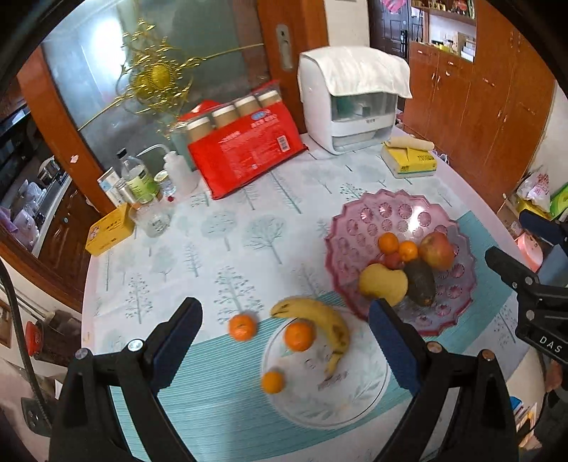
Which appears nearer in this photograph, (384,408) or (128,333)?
(384,408)

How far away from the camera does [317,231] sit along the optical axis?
43.3cm

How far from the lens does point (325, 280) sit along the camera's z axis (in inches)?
14.64

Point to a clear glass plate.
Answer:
[355,398]

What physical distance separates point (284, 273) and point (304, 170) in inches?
11.53

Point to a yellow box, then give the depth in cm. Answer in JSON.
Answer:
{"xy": [108, 235], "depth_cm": 47.8}

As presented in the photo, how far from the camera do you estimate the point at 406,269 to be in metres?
0.315

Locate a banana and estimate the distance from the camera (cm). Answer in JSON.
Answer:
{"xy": [320, 316], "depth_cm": 30.8}

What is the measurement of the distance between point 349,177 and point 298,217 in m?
0.178

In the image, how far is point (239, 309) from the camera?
0.364 meters

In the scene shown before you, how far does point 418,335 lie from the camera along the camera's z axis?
2.87 inches

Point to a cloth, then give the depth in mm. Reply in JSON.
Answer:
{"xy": [367, 71], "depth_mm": 371}

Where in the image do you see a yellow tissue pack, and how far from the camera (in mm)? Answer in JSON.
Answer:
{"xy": [408, 158], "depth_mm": 452}

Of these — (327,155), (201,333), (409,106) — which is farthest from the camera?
(409,106)

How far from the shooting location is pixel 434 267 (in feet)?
0.974

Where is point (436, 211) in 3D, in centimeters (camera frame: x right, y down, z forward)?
(29.9, -5.6, 34.5)

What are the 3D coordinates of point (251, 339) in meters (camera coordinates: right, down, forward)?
(-0.051, 0.162, 0.329)

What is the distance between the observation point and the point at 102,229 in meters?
0.485

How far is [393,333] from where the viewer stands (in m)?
0.080

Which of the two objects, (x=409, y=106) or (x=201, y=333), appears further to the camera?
(x=409, y=106)

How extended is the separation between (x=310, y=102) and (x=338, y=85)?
0.134 meters

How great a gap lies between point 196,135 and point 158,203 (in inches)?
7.53
